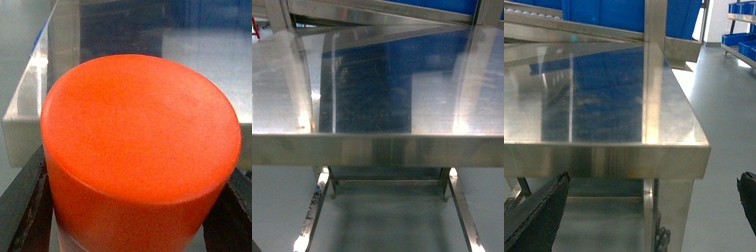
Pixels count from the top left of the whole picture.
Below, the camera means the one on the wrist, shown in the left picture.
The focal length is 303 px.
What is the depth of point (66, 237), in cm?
8.2
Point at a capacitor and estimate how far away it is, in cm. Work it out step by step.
Location: (140, 133)
Edges: (45, 158), (238, 158)
Size in the image = 238 - 45 = 193 px
Real size ≈ 4.1 cm
Distance from the camera = focal length * real size / size in the image = 303 * 4.1 / 193 = 6.4 cm
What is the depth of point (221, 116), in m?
0.067
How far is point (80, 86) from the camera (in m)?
0.071
